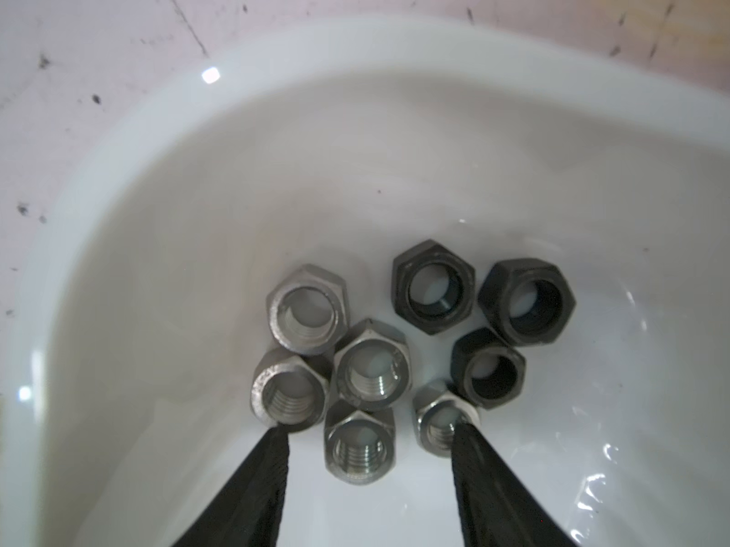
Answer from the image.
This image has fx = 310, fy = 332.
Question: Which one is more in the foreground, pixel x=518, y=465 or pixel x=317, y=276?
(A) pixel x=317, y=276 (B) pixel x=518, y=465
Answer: A

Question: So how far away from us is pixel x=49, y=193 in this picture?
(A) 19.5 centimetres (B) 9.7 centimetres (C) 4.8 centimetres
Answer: B

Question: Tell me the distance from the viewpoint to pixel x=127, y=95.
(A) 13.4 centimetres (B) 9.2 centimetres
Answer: B

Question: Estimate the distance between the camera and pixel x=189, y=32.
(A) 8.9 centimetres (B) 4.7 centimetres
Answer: A

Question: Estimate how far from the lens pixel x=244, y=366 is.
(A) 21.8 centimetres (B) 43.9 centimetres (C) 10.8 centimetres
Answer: C

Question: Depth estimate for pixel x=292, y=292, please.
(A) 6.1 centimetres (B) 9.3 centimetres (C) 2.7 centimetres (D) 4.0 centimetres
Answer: B

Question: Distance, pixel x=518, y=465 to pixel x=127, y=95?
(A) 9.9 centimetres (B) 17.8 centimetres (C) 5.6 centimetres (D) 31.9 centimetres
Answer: B

